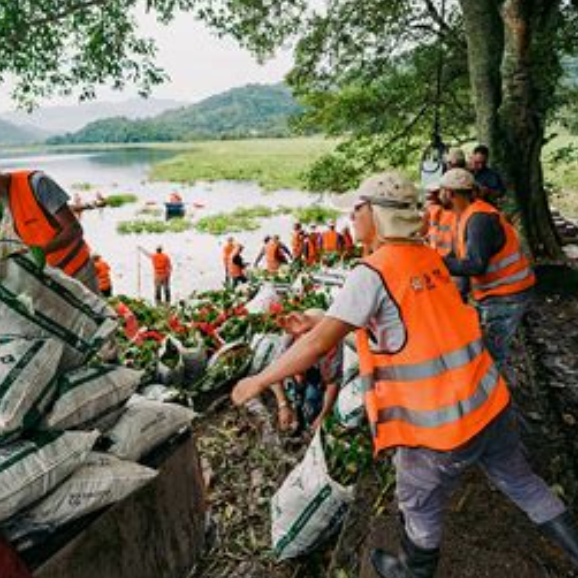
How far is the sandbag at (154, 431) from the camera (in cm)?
212.3
